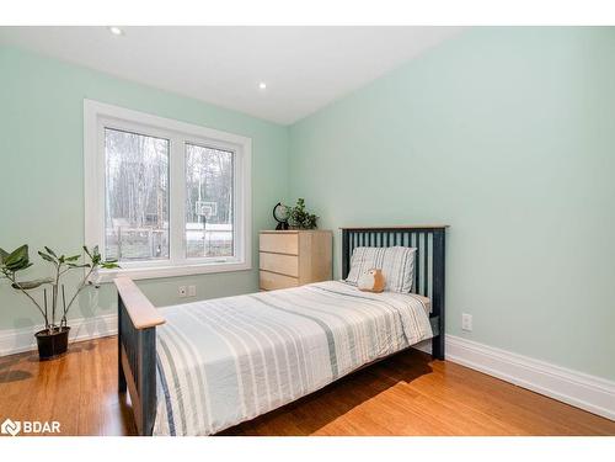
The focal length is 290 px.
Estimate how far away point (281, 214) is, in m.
3.762
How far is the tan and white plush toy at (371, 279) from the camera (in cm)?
225.2
